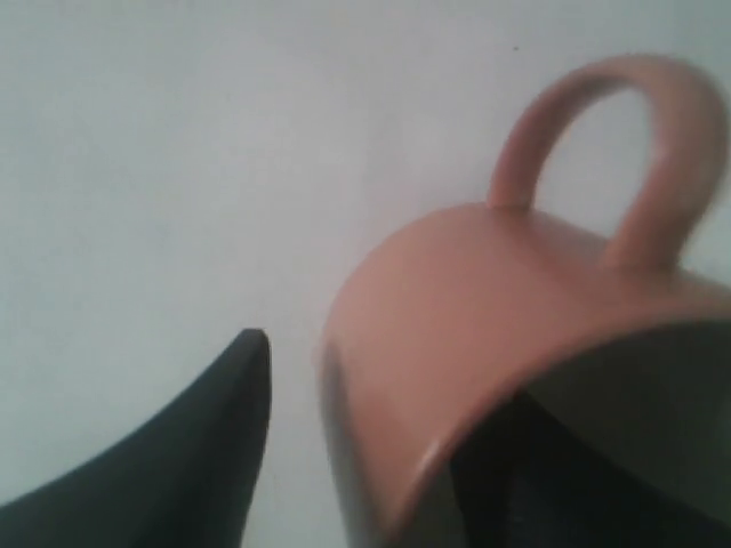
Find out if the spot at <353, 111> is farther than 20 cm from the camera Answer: nope
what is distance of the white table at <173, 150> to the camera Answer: 15.0 cm
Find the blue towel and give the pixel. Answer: not in frame
